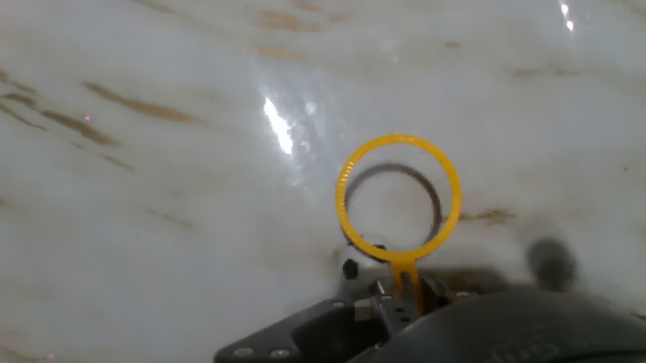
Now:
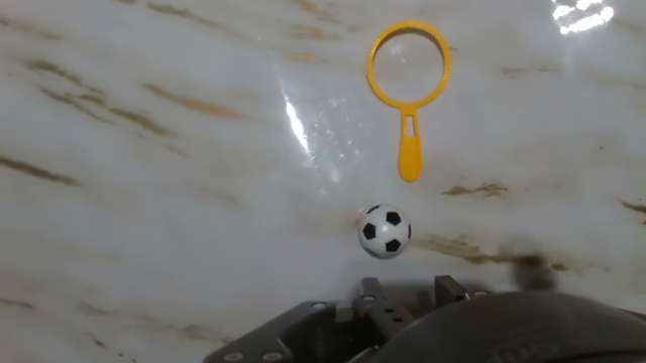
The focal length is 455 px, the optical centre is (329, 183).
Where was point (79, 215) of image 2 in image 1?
out of view
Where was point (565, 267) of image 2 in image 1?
out of view
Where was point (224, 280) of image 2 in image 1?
out of view
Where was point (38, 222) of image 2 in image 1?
out of view
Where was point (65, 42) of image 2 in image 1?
out of view
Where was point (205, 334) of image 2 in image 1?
out of view
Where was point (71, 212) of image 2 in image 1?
out of view
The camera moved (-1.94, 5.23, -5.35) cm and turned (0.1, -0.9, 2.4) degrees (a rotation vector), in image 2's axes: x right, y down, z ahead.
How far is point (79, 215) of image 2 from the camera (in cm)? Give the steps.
In image 1: out of view, so can't triangulate
Depth by eye ~ 32.6 cm
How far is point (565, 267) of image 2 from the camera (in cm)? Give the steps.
In image 1: out of view, so can't triangulate
Depth by eye ~ 32.5 cm
